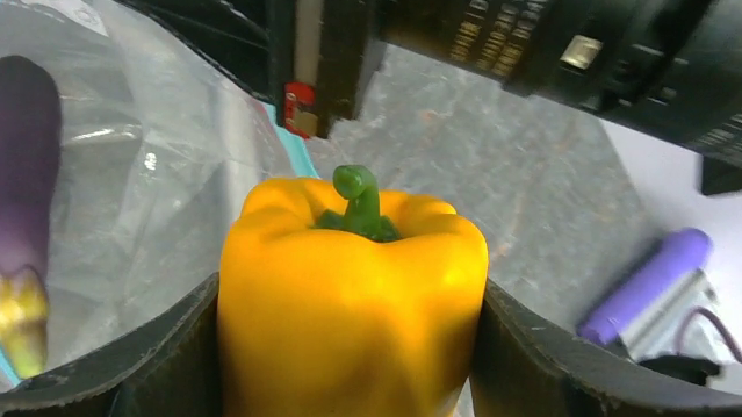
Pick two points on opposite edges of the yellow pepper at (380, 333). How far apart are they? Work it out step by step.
Physical size ≈ 5.8 cm
Opposite edges: (218, 333), (474, 333)
Size in the image = 474 − 218 = 256 px
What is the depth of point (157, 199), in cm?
34.9
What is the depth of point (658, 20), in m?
0.093
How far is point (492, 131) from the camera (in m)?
0.524
